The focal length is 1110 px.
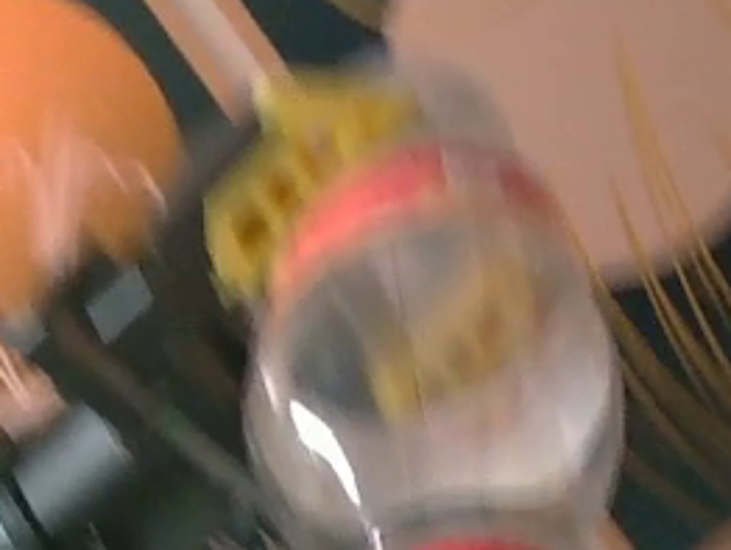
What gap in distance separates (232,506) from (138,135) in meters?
0.39

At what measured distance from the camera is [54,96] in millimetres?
617

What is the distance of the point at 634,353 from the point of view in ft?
2.14

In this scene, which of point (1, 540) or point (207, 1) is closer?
point (1, 540)

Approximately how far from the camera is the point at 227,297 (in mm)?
243

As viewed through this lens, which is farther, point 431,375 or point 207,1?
point 207,1

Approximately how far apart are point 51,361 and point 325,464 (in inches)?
4.38

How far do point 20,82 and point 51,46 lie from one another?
2.5 cm

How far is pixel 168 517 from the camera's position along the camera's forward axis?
0.867ft

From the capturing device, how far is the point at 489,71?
64.6 centimetres

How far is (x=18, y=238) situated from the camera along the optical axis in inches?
24.18

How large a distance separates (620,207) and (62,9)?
33.0 cm

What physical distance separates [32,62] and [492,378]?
1.700ft

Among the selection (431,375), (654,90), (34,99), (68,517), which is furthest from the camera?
(654,90)

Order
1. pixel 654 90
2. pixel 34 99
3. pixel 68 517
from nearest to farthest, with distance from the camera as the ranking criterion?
pixel 68 517
pixel 34 99
pixel 654 90

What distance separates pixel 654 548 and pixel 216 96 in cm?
36.8

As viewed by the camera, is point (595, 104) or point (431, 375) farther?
point (595, 104)

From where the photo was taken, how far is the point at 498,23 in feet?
2.12

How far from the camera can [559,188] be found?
25.54 inches

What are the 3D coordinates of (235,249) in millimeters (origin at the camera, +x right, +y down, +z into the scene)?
(-27, -5, 241)

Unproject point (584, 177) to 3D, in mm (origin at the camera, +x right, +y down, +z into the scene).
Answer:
(131, -58, 651)

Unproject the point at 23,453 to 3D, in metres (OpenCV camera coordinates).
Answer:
(-0.079, 0.042, 0.271)

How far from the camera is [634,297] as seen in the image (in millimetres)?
653
